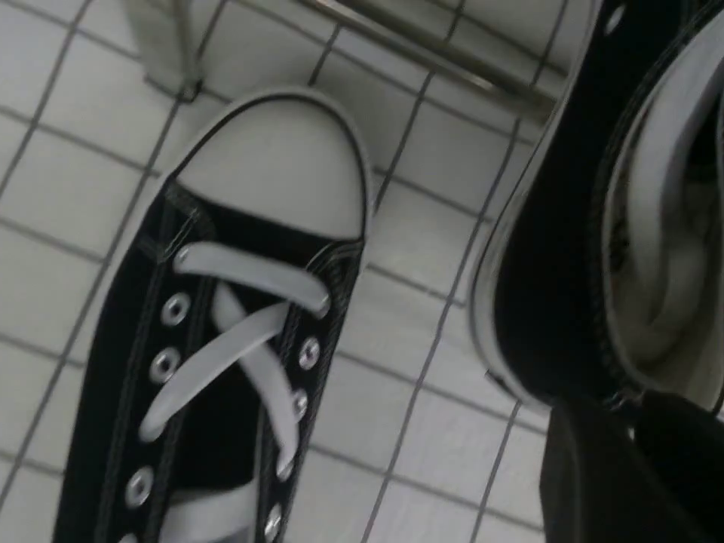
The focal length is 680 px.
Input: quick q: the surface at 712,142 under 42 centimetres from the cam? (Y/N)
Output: Y.
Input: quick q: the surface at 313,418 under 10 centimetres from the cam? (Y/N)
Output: N.
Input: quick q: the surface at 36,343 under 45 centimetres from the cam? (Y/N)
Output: Y.
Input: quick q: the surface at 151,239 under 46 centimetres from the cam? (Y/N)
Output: Y.
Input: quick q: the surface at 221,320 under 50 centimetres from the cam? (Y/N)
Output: Y.
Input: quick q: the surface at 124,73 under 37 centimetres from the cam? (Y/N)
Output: Y.
